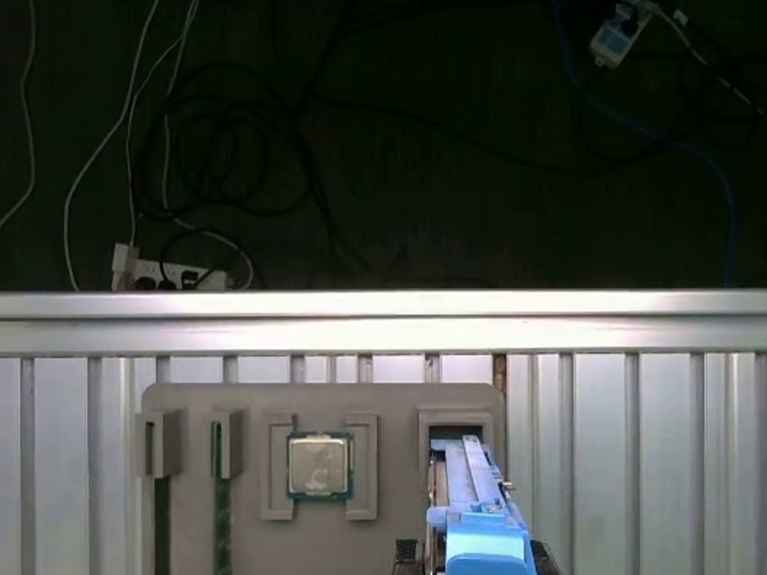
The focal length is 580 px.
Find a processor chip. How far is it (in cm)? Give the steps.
Position in the image: (318, 457)
Edges: (319, 434), (319, 498)
Apparent size = 498 - 434 = 64 px
True size ≈ 3.6 cm
Depth = focal length × true size / apparent size = 580 × 3.6 / 64 = 32.6 cm
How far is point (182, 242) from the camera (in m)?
1.174
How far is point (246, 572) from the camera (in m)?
0.328
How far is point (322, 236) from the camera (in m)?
1.176
